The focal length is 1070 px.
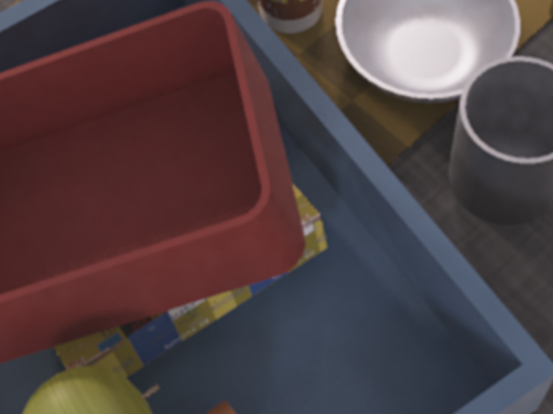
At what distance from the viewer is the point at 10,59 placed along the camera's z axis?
0.734 meters

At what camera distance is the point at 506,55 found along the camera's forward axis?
0.724m

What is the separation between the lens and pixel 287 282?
0.693 meters

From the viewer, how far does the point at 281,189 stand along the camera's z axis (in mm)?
573

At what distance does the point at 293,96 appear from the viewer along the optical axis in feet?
2.248

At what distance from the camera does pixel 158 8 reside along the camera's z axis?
0.785 meters

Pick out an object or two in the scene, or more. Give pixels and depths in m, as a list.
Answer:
- bowl [426,24]: 0.778 m
- bin [90,189]: 0.656 m

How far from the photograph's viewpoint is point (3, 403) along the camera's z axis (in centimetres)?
66.8

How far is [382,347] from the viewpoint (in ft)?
2.196
